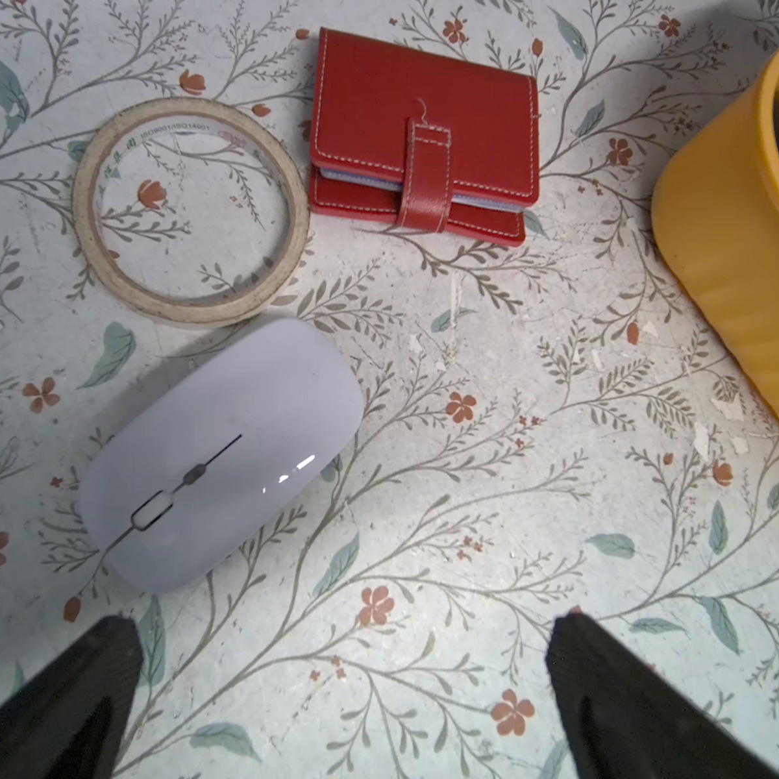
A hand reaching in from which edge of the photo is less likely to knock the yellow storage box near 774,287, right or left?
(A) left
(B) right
(A) left
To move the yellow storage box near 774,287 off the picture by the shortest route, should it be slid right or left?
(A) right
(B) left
(A) right
